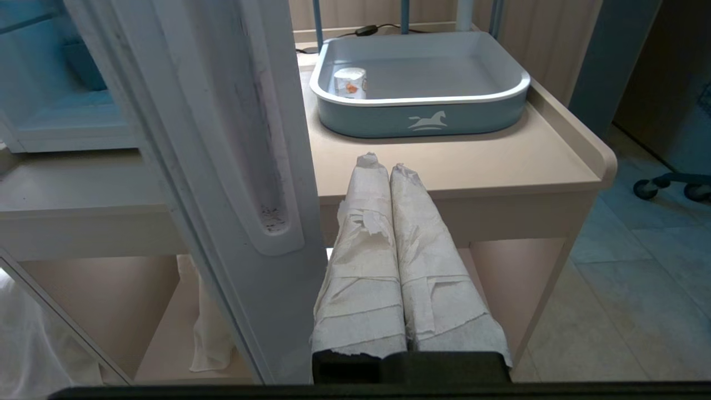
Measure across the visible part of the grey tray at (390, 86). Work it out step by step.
Physical size ≈ 33.1 cm
Endpoints: (312, 90), (530, 79)
Size in pixels = √((530 − 312)² + (90 − 79)²) = 218 px
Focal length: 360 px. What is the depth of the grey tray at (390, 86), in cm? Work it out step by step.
Depth = focal length × physical size / size in pixels = 360 × 33.1 / 218 = 54.7 cm
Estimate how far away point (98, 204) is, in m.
0.453
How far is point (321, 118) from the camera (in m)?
0.573
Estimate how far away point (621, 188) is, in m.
1.697
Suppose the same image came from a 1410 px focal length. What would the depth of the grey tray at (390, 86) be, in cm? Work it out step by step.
Depth = focal length × physical size / size in pixels = 1410 × 33.1 / 218 = 214.1 cm
